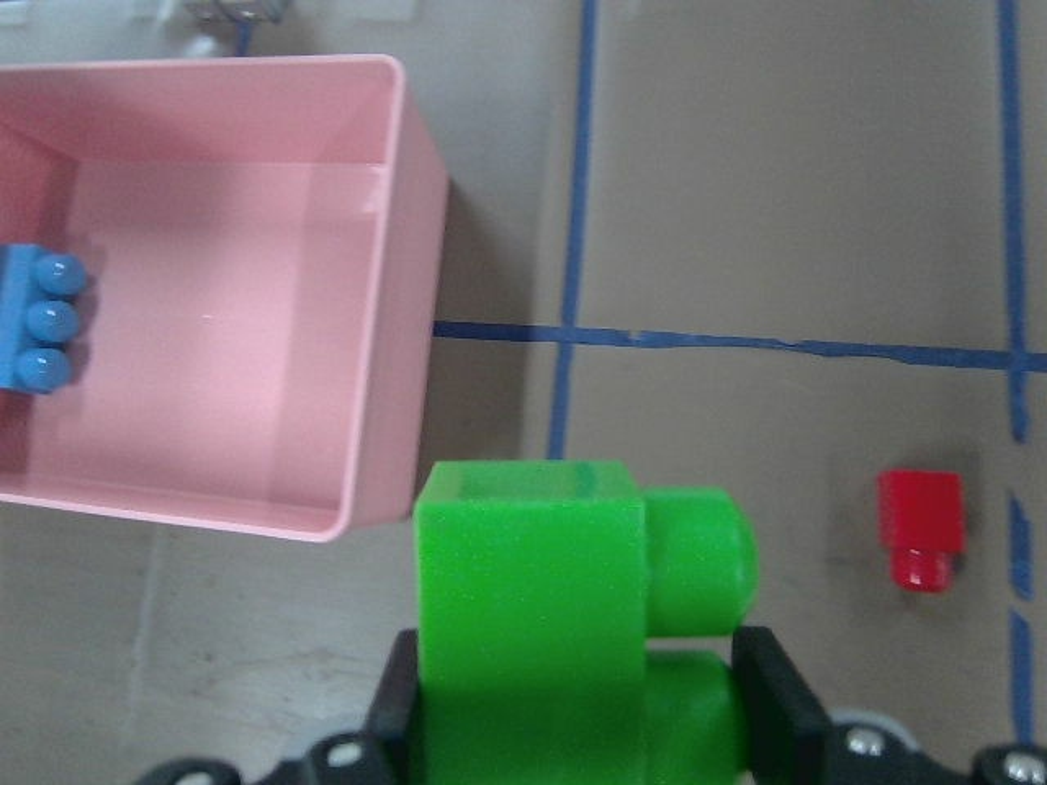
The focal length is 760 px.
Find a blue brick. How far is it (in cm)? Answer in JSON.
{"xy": [41, 282], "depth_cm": 49.1}
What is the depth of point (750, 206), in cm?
43.5
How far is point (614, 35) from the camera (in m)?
0.470
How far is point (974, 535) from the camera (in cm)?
38.3
